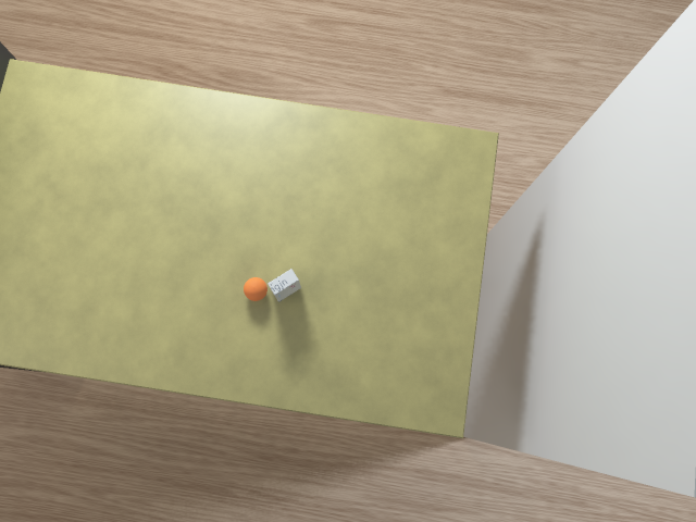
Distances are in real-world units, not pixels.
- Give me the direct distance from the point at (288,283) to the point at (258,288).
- 6.6 centimeters.
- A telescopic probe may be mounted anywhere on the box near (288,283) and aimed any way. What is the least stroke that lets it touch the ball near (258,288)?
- 0.6 centimeters.
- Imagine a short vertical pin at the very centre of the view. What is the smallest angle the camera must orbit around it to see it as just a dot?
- 12°.
